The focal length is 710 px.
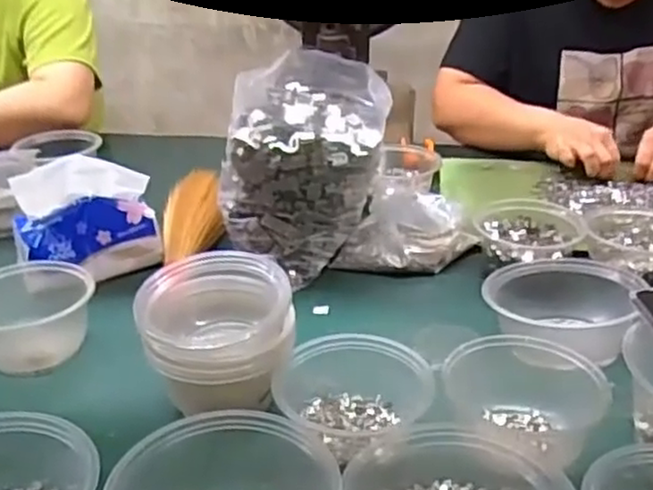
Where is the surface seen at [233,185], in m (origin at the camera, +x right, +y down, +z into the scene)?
(-0.095, -0.061, 0.727)

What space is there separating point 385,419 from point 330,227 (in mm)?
259

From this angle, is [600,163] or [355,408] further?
[600,163]

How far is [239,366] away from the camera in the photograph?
1.705ft

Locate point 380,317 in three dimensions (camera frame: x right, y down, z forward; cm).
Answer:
(5.3, 7.1, 69.7)

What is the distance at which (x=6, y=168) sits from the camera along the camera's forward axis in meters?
0.848

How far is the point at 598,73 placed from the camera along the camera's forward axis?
107.4 centimetres

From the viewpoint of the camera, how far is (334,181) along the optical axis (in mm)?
723

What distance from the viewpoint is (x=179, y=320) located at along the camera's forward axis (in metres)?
0.563

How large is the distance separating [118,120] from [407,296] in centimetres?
148.7

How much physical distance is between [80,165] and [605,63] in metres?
0.779

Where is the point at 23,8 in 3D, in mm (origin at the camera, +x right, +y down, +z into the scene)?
(-463, -361, 1088)

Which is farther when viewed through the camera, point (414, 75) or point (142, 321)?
point (414, 75)

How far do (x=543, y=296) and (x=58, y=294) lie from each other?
47.7cm

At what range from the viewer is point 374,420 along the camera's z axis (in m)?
0.539

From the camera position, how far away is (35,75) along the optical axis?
1.059 meters

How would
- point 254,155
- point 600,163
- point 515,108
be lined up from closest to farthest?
point 254,155, point 600,163, point 515,108

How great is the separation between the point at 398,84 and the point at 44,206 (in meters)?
0.891

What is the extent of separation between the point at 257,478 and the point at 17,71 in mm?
884

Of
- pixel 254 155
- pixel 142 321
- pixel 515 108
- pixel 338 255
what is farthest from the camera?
pixel 515 108

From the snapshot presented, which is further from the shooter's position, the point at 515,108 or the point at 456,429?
the point at 515,108

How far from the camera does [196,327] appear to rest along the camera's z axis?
569mm

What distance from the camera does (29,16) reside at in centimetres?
109.0
